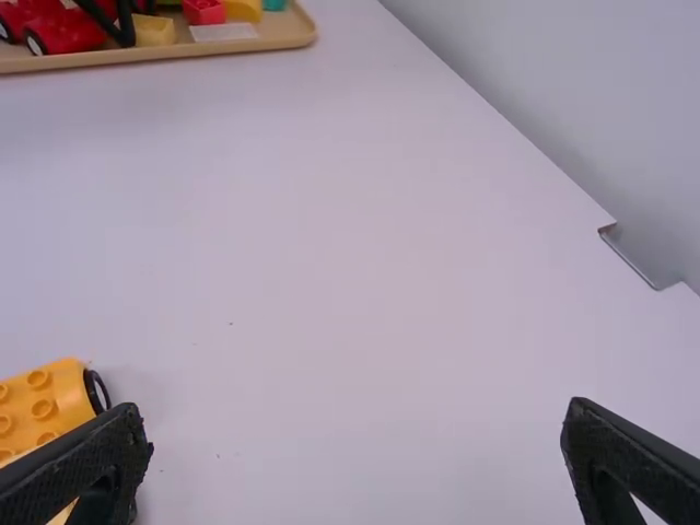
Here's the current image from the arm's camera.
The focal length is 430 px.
required lateral move for the paler yellow block at [45, 401]: left
the paler yellow block at [45, 401] distance along gripper axis (cm): 7.6
